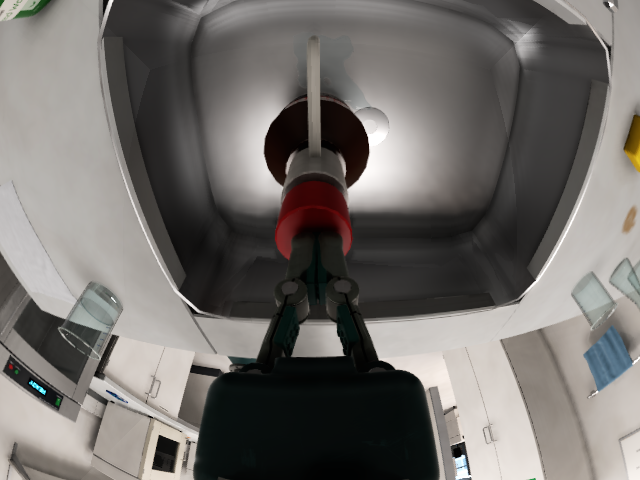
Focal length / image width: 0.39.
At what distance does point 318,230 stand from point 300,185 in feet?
0.10

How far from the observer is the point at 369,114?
0.34 meters

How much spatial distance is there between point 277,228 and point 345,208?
0.122 ft

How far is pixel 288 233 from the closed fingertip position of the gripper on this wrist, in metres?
0.02

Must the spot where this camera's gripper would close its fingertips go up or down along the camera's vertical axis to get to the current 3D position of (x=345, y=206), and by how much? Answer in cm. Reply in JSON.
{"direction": "up", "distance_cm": 2.6}

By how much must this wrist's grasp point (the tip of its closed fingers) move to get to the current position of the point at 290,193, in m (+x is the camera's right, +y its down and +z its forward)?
(-0.015, -0.034, 0.017)

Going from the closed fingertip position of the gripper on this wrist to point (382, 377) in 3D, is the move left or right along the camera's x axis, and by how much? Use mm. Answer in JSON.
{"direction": "right", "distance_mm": 16}

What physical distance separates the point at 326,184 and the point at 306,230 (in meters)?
0.03

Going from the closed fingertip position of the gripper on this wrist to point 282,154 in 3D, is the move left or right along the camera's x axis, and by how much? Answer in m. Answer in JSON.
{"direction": "left", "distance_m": 0.033}

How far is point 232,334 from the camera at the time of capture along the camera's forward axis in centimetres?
35.7

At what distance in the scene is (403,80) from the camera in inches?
12.18

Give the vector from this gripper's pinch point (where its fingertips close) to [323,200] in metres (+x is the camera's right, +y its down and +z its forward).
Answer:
(0.003, -0.028, 0.001)

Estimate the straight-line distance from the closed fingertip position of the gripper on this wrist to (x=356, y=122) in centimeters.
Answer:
16.3

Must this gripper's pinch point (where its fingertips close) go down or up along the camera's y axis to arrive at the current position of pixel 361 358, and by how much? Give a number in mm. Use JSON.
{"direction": "down", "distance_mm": 30}

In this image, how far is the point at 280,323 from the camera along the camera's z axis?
0.08 m

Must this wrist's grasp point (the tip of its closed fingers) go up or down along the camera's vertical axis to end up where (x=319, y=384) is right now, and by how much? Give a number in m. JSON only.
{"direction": "down", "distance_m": 0.026}

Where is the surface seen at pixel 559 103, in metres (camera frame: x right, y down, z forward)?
(0.349, -0.199, 0.207)

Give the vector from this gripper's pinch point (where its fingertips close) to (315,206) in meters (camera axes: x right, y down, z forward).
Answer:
(-0.001, -0.024, -0.004)

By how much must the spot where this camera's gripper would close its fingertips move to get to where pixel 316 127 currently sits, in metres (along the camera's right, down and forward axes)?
(-0.001, -0.081, 0.032)

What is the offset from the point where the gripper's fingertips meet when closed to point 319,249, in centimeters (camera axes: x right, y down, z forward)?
(0.1, -0.4, -0.7)
